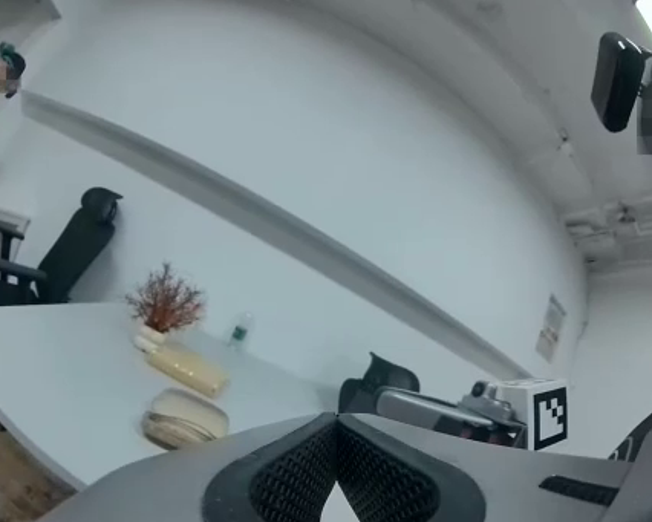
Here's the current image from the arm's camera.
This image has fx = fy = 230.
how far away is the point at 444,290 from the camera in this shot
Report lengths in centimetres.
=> 125.2 cm
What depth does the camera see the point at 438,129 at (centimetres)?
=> 141.0 cm
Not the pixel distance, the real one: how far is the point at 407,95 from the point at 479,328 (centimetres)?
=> 160.8 cm
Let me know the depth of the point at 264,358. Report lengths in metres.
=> 1.119 m
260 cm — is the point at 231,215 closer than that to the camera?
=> yes
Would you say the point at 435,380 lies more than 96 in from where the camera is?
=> no
